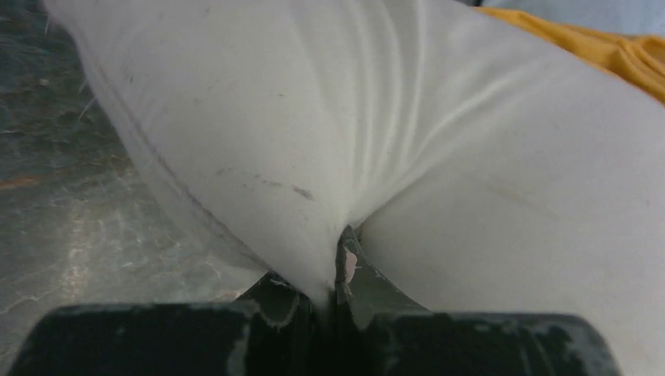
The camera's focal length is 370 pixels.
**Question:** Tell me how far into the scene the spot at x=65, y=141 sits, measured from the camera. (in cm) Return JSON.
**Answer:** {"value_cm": 24.6}

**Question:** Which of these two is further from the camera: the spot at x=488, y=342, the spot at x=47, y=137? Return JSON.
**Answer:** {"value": "spot at x=47, y=137"}

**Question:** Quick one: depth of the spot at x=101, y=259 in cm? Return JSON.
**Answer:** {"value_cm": 28.5}

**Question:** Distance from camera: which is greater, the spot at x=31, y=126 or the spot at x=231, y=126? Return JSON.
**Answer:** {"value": "spot at x=31, y=126"}

